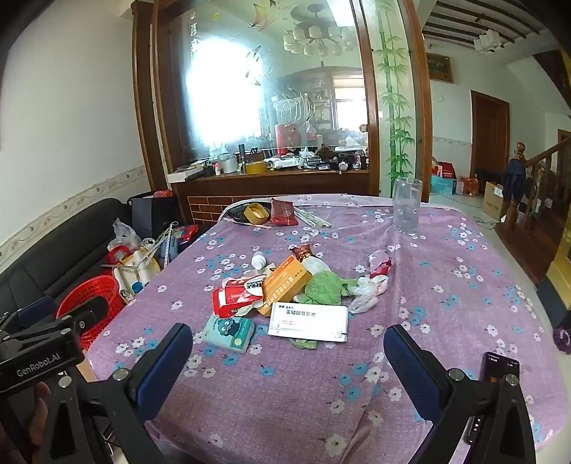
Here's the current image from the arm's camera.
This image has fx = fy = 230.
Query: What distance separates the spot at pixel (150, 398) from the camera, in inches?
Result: 2.2 in
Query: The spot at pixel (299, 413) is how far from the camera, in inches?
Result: 8.3 in
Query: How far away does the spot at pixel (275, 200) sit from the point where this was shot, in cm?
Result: 82.3 cm
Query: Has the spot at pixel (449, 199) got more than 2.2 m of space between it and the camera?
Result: yes
